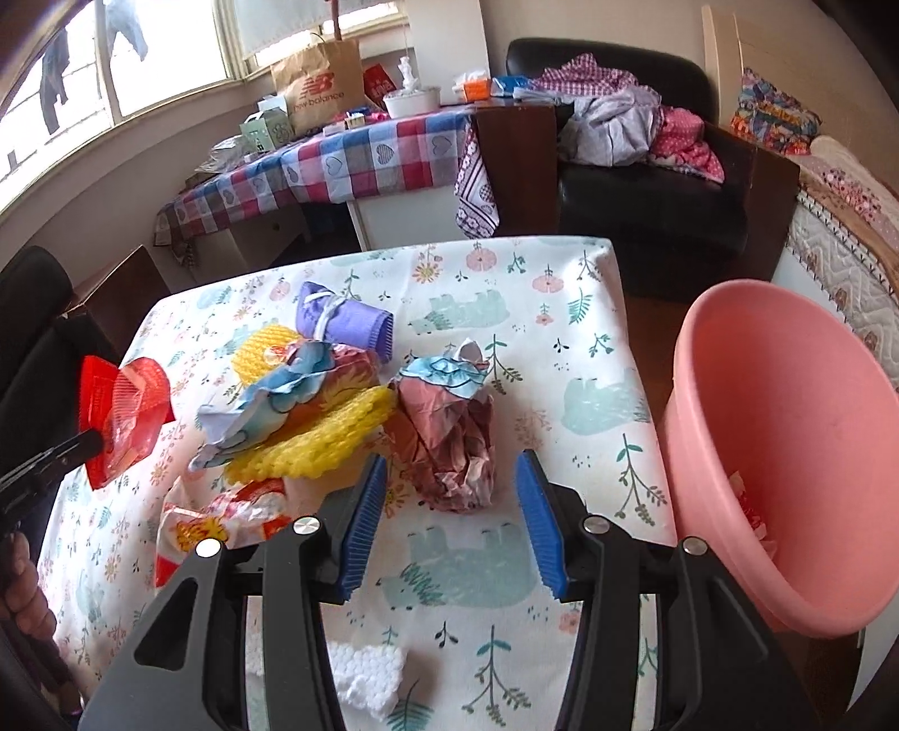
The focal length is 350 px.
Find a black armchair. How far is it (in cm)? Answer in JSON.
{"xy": [651, 205], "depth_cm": 68.1}
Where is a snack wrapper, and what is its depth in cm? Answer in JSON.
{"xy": [225, 518], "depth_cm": 10.8}
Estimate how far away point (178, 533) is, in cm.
9.7
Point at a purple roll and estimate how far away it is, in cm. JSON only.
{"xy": [343, 321], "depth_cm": 20.3}
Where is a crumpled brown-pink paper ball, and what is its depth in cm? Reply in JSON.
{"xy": [450, 439], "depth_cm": 13.9}
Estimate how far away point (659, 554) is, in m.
0.061
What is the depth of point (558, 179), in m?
0.720
